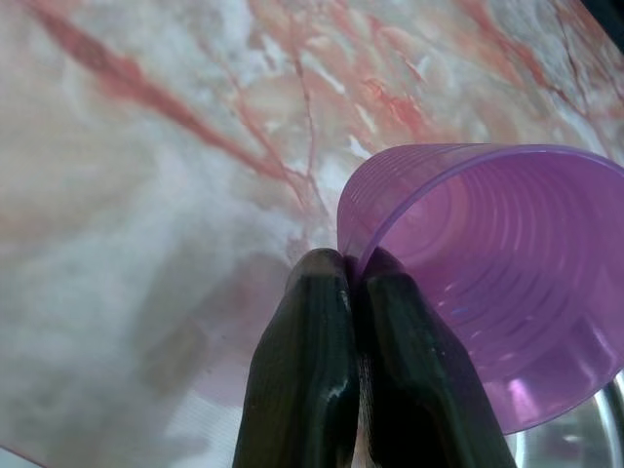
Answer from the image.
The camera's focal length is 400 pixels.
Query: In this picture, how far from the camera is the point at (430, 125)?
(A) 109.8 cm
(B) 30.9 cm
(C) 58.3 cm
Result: B
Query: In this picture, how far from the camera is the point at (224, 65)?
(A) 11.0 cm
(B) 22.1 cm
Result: B
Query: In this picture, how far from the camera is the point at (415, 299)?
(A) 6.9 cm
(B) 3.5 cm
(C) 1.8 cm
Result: A
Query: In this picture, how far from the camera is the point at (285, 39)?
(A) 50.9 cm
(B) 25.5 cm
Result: B
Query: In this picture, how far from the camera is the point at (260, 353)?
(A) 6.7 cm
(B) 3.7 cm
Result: A
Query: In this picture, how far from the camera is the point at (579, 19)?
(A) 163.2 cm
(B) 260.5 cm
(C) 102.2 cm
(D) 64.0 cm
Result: D
